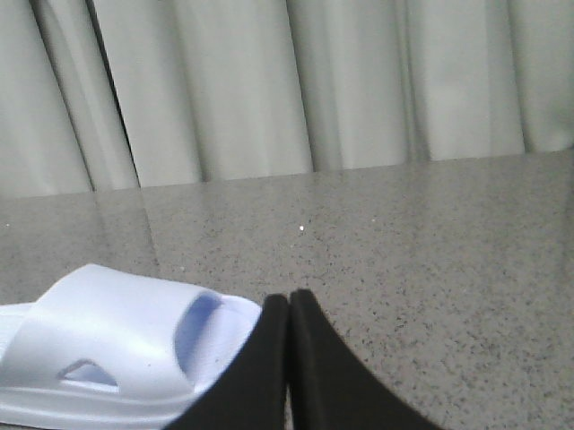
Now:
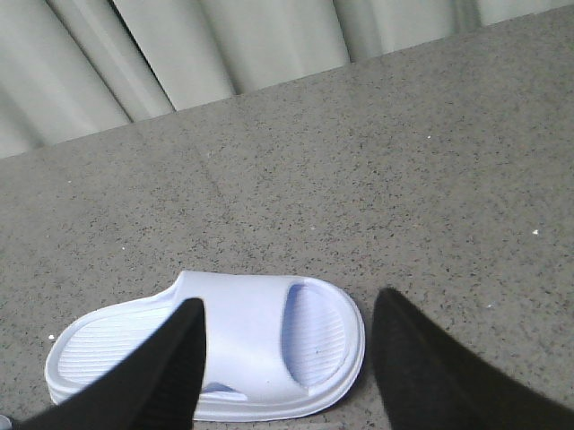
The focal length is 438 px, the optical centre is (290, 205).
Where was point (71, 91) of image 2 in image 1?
[44, 149]
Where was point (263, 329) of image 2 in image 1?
[161, 317]
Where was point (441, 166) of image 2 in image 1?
[382, 239]
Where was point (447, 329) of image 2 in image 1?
[365, 360]
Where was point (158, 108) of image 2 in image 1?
[124, 183]
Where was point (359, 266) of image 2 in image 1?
hidden
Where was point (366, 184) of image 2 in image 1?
[307, 246]
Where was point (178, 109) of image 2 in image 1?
[142, 186]
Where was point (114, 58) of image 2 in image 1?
[97, 126]
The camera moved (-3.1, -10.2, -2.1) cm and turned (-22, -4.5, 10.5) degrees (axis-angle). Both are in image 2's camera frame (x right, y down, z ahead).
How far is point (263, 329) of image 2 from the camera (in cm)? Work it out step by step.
Same point in image 1: (161, 317)
Lens distortion: small
With the camera's turn undone = (161, 317) rotated by (22, 4.5, -10.5) degrees = (207, 164)
Disparity in y = 164 - 329 = -165 px
Pixels from centre = 164 - 205 = -41 px
Depth = (focal length · move down - pixels from centre · move ahead) / disparity = (438 · (-10.2) - (-41) · (-2.1)) / (-165) = (-4467.6 - 86.1) / (-165) = -4553.7 / (-165) = 27.6 cm
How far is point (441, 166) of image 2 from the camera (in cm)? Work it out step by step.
Same point in image 1: (382, 239)
Lens distortion: small
With the camera's turn undone = (382, 239) rotated by (22, 4.5, -10.5) degrees = (414, 44)
Disparity in y = 44 - 166 = -122 px
Pixels from centre = 44 - 205 = -161 px
Depth = (focal length · move down - pixels from centre · move ahead) / disparity = (438 · (-10.2) - (-161) · (-2.1)) / (-122) = (-4467.6 - 338.1) / (-122) = -4805.7 / (-122) = 39.4 cm
